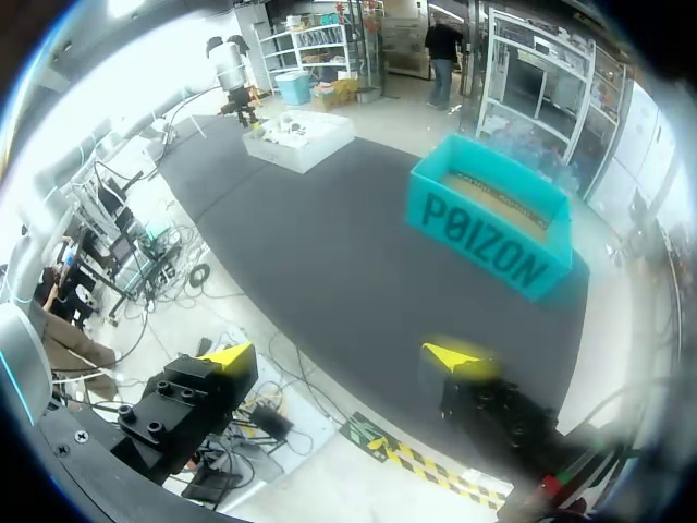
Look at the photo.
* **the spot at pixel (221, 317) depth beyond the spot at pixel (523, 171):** 34.6 inches.
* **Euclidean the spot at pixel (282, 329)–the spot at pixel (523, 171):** 29.2 inches.
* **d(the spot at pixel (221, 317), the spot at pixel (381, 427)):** 45.5 inches.
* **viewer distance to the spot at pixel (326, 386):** 41.5 inches.
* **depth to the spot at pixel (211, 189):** 31.1 inches.
